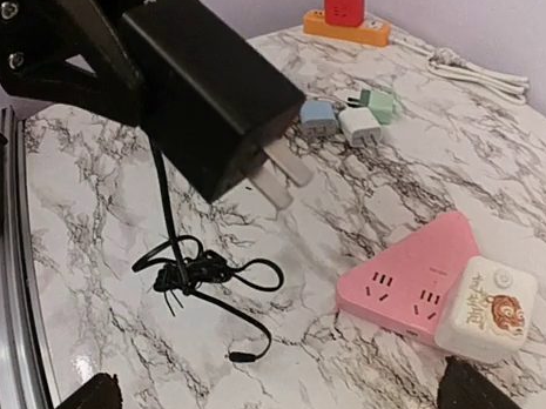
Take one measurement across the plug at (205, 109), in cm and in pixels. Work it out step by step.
True span ≈ 3.6 cm
Edges: (163, 152), (260, 55)
Apparent span = √((260 - 163)² + (152 - 55)²) = 137 px
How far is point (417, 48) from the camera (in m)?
0.660
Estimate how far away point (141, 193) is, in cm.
44.8
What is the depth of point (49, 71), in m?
0.120
